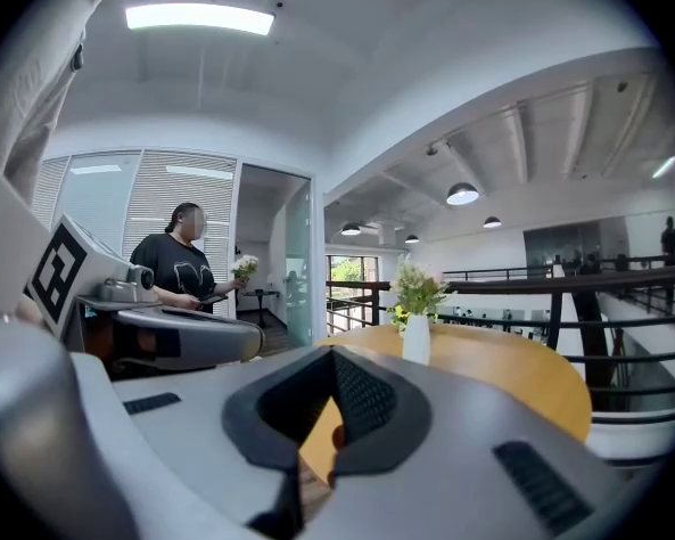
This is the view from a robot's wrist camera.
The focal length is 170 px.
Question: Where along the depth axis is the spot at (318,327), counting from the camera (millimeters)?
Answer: 1964

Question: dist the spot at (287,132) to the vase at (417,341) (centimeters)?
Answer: 262

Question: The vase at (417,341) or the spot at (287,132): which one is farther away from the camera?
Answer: spot at (287,132)

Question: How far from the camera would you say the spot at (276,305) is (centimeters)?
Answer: 380

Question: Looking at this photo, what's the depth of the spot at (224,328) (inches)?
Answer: 4

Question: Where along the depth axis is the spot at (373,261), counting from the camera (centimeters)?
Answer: 714

